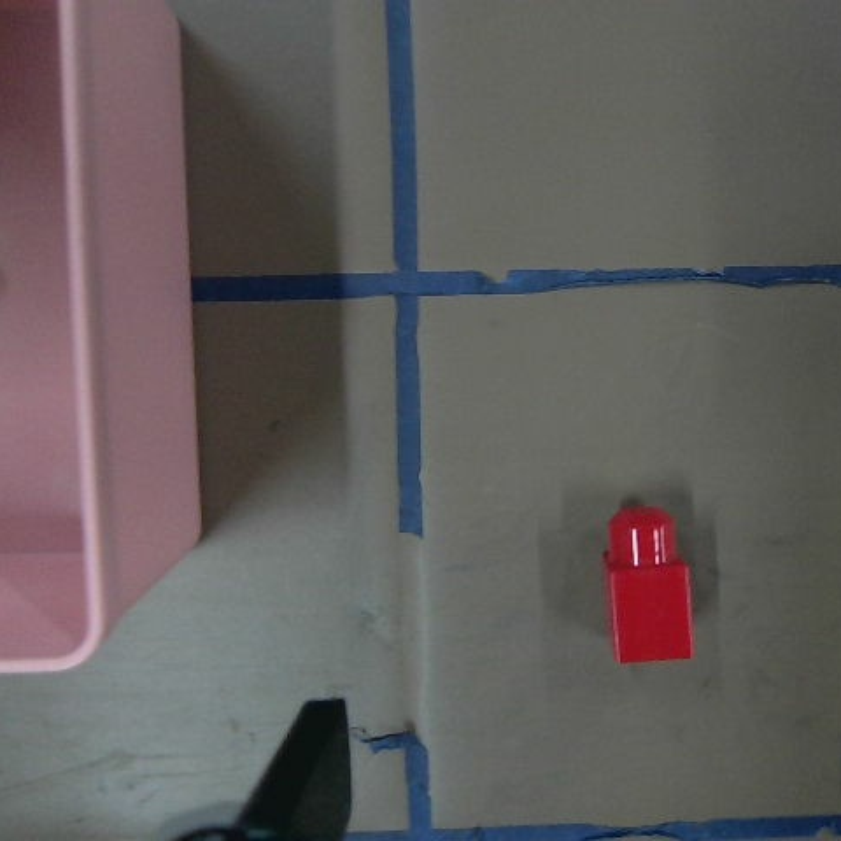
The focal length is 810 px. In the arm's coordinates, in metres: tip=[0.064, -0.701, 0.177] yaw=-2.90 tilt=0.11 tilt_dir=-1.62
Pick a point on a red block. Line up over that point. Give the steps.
Red block: pixel (647, 577)
Going straight down, the gripper lands at: (549, 555)
Offset right in the picture ~ 0.037 m
Offset up in the picture ~ -0.005 m
Picture right, in the arm's axes = (cos(yaw), sin(yaw)) = (cos(-2.90), sin(-2.90)) = (-0.971, -0.239)
Picture up, in the arm's axes = (-sin(yaw), cos(yaw)) = (0.239, -0.971)
Move = offset right * picture right + offset up * picture up = 0.037 * (-0.971, -0.239) + (-0.005) * (0.239, -0.971) = (-0.037, -0.004) m
Target = tip + move = (0.064, -0.701) + (-0.037, -0.004) = (0.027, -0.705) m
Distance to move = sqrt((-0.037)**2 + (-0.004)**2) = 0.037 m
Lined up before the move (within 0.02 m)? 0.037 >= 0.02, so no
